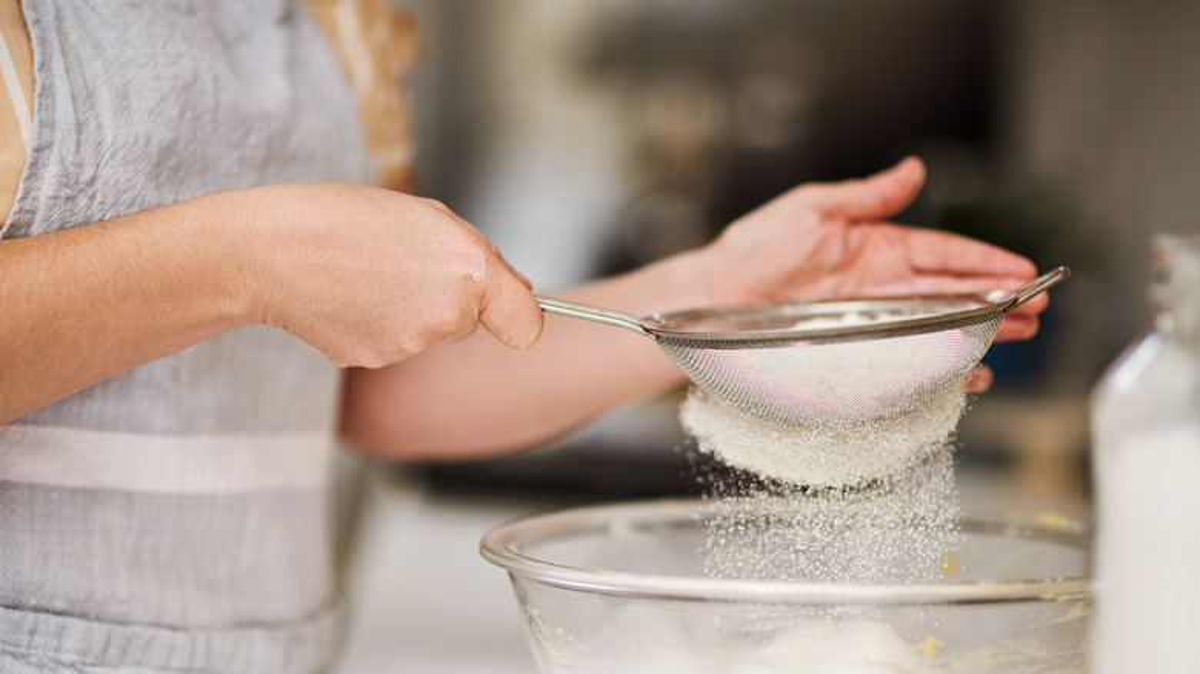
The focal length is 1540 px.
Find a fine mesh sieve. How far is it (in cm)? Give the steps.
Location: (830, 350)
Endpoints: (543, 308), (1070, 271)
Size in pixels = √((1070 - 543)² + (308 - 271)²) = 528 px
Physical size ≈ 25.2 cm
Depth = focal length × physical size / size in pixels = 1540 × 25.2 / 528 = 73.5 cm
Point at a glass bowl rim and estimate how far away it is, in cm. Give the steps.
Location: (766, 591)
Endpoints: (480, 550), (1090, 582)
Size in pixels = √((1090 - 480)² + (582 - 550)²) = 611 px
Physical size ≈ 25.3 cm
Depth = focal length × physical size / size in pixels = 1540 × 25.3 / 611 = 63.8 cm
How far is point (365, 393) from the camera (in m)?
0.98
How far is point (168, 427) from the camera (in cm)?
78.3
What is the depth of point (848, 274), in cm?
90.1
